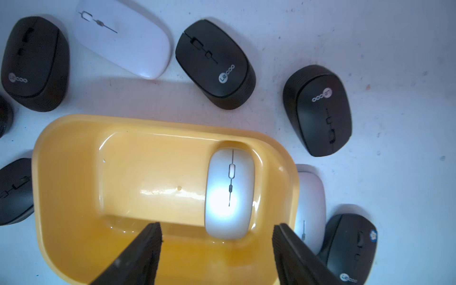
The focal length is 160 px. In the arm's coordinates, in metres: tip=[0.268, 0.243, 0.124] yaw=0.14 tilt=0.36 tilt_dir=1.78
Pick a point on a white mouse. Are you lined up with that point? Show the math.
White mouse: pixel (228, 205)
Going straight down, the gripper lands at: (224, 180)
Error right in the picture ≈ 0.006 m
Error up in the picture ≈ -0.028 m
Picture right, in the arm's axes = (cos(yaw), sin(yaw)) = (cos(0.14), sin(0.14)) = (0.990, 0.140)
Picture up, in the arm's axes = (-sin(yaw), cos(yaw)) = (-0.140, 0.990)
Move = error right × picture right + error up × picture up = 0.006 × (0.990, 0.140) + (-0.028) × (-0.140, 0.990) = (0.010, -0.027) m
New position = tip + move = (0.268, 0.243) + (0.010, -0.027) = (0.278, 0.216) m
Length of the move = √(0.010² + (-0.027)²) = 0.029 m
Lined up (within 0.02 m)? 0.029 ≥ 0.02, so no
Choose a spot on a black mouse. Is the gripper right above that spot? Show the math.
Black mouse: pixel (211, 57)
Going straight down, the gripper lands at: (224, 180)
Error right in the picture ≈ -0.014 m
Error up in the picture ≈ 0.123 m
Picture right, in the arm's axes = (cos(yaw), sin(yaw)) = (cos(0.14), sin(0.14)) = (0.990, 0.140)
Picture up, in the arm's axes = (-sin(yaw), cos(yaw)) = (-0.140, 0.990)
Move = error right × picture right + error up × picture up = -0.014 × (0.990, 0.140) + 0.123 × (-0.140, 0.990) = (-0.031, 0.120) m
New position = tip + move = (0.268, 0.243) + (-0.031, 0.120) = (0.237, 0.363) m
Length of the move = √((-0.031)² + 0.120²) = 0.124 m
Lined up (within 0.02 m)? 0.124 ≥ 0.02, so no
